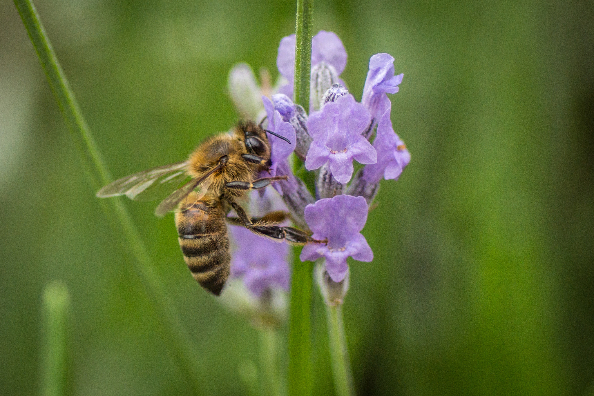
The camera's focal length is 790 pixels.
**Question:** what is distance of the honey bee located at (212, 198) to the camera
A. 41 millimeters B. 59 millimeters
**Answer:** B

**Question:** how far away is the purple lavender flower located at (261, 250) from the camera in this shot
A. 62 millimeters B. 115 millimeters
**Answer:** A

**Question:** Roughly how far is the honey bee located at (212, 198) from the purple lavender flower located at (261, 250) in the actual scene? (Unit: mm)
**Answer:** 6 millimeters.

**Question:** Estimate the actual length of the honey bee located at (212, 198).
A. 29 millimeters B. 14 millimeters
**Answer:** B

